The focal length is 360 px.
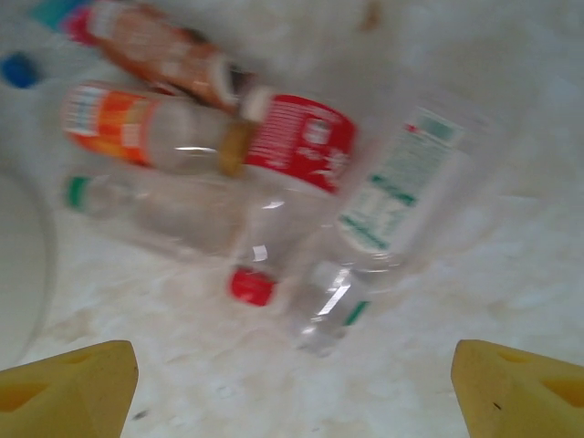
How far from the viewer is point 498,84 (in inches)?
8.94

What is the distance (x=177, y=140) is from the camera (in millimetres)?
255

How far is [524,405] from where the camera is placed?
6.7 centimetres

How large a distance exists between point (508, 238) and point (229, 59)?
224 millimetres

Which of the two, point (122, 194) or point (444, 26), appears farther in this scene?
point (122, 194)

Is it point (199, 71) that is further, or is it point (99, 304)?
point (99, 304)

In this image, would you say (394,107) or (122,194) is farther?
(122,194)

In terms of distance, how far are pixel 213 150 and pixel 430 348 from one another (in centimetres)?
19.3

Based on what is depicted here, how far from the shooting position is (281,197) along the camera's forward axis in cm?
26.6

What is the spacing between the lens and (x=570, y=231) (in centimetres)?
20.4

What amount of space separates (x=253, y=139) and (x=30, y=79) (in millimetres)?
273

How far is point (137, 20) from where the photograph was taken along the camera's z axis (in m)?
0.26

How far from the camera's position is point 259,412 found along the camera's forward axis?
25.2 centimetres

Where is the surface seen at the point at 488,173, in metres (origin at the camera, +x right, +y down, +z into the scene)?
(0.122, -0.031, 0.222)

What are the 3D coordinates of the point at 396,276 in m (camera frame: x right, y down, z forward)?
(0.068, 0.035, 0.233)

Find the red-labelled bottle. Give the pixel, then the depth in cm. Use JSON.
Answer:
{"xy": [294, 144], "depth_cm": 20.3}

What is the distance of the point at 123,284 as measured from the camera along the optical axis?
1.012 feet

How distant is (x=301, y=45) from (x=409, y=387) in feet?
0.84
